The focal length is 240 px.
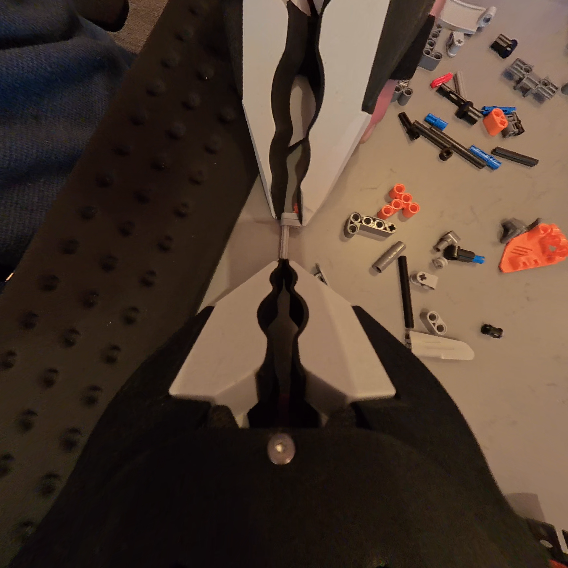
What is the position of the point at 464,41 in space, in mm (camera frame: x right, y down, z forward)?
(132, -178, 175)

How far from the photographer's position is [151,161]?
14.1 centimetres

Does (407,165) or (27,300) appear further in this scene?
(407,165)

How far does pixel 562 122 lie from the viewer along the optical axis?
7.01 inches

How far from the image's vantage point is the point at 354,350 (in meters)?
0.076

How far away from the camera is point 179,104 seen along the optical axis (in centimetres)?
14.7

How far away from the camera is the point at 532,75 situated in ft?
0.571

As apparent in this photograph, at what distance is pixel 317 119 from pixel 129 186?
0.363ft

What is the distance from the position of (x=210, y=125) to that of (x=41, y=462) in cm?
20.0

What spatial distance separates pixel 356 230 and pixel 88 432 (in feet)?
0.605

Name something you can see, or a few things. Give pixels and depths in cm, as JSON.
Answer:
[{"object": "orange panel", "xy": [534, 252], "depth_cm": 16.2}, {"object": "connector", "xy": [290, 222], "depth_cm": 15.3}, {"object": "short light grey axle", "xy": [285, 243], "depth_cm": 15.3}, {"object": "black axle", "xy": [405, 291], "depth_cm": 15.3}]

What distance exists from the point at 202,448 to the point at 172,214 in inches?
4.89

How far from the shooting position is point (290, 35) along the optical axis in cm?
10.5

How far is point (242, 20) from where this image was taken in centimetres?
11.0

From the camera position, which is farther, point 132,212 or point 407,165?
point 407,165

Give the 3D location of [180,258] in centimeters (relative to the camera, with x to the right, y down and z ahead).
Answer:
(-5.8, -1.5, 13.4)

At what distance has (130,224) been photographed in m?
0.135
